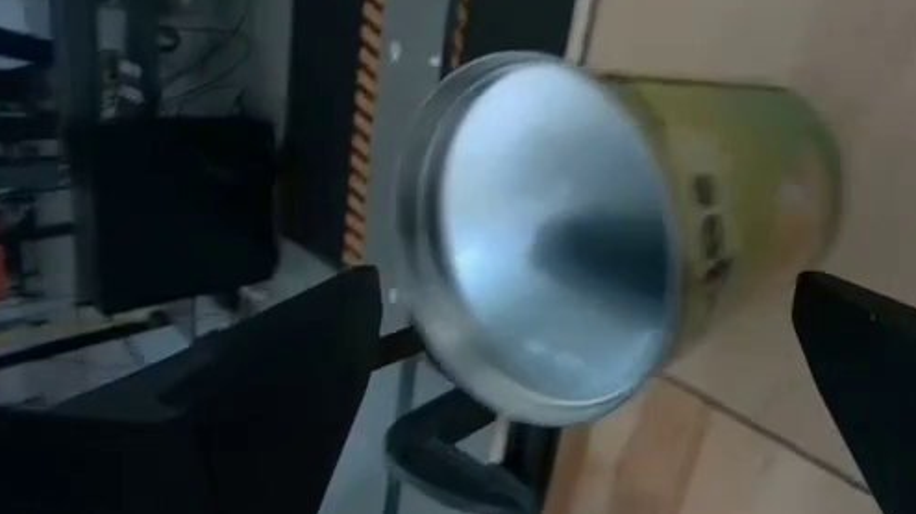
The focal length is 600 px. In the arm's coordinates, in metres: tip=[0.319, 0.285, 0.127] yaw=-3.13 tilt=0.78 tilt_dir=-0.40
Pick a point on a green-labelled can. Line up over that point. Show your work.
Green-labelled can: at (600, 230)
Going straight down, the gripper lands at: (603, 302)
Error right in the image ≈ 0.010 m
Error up in the image ≈ 0.015 m
Image right, in the arm's axes = (cos(yaw), sin(yaw)) = (cos(-3.13), sin(-3.13)) = (-1.000, -0.012)
Image up, in the arm's axes = (-sin(yaw), cos(yaw)) = (0.012, -1.000)
Move = error right × image right + error up × image up = 0.010 × (-1.000, -0.012) + 0.015 × (0.012, -1.000) = (-0.010, -0.015) m
Target = tip + move = (0.319, 0.285) + (-0.010, -0.015) = (0.309, 0.270) m
Length of the move = √((-0.010)² + (-0.015)²) = 0.018 m
Lined up to begin with (within 0.02 m)? 0.018 < 0.02, so yes
